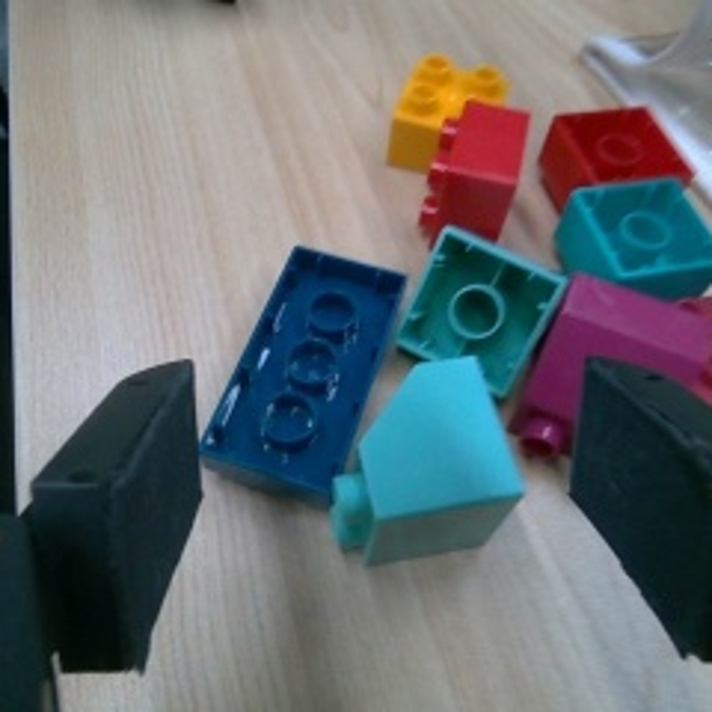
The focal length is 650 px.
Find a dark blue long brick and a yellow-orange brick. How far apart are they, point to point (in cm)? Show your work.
Dark blue long brick: at (307, 369), depth ~ 15.9 cm
Yellow-orange brick: at (434, 102), depth ~ 19.5 cm
Gap in the image plane ~ 8.8 cm
Depth gap = 19.5 - 15.9 = 3.6 cm
Total distance = sqrt(gap in the image plane**2 + depth gap**2) = sqrt(8.8**2 + 3.6**2) = 9.5 cm
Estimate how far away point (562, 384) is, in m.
0.146
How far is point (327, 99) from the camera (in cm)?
23.0
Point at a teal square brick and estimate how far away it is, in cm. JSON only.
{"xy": [642, 232], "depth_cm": 17.7}
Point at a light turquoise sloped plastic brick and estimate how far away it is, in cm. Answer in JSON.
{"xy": [434, 458], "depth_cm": 12.3}
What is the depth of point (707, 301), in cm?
17.4
